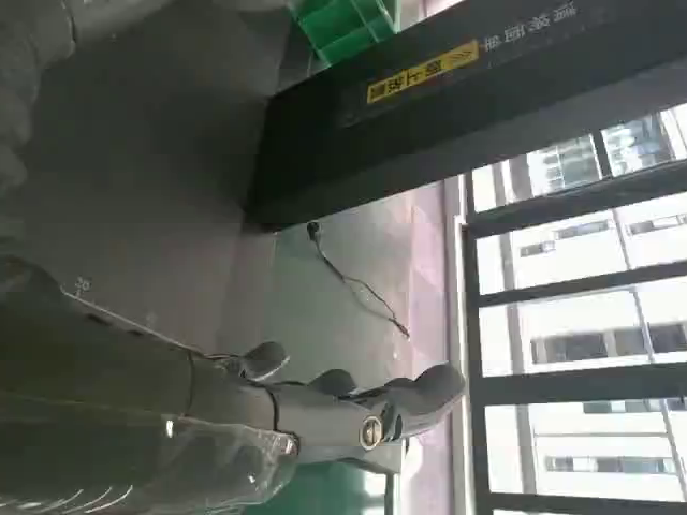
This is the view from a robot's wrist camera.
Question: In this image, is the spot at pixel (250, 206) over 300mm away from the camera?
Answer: yes

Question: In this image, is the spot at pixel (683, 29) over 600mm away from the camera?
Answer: no

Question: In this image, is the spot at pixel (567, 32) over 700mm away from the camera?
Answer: no

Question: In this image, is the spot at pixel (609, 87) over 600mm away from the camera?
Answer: no

